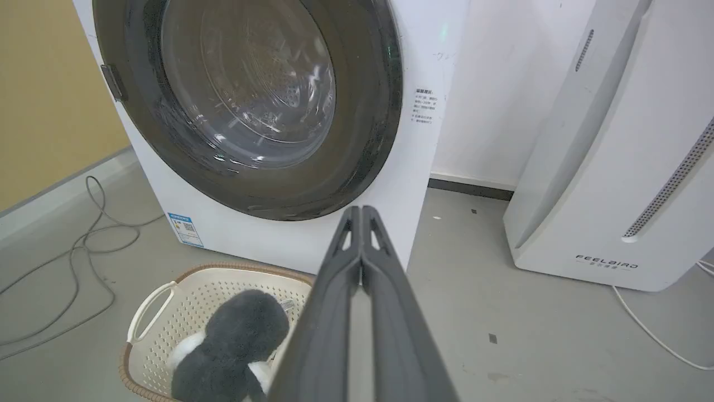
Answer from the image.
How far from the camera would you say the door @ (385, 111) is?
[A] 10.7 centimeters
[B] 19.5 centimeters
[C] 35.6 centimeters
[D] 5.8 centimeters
C

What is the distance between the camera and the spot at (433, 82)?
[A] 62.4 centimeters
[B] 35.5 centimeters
B

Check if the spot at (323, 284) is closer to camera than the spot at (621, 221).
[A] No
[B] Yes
B

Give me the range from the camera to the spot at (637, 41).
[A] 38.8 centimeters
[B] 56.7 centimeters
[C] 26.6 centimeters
A

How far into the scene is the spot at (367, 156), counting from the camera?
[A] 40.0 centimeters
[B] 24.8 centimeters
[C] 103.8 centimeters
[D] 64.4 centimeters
A

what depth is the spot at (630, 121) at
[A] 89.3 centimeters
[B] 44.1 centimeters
B

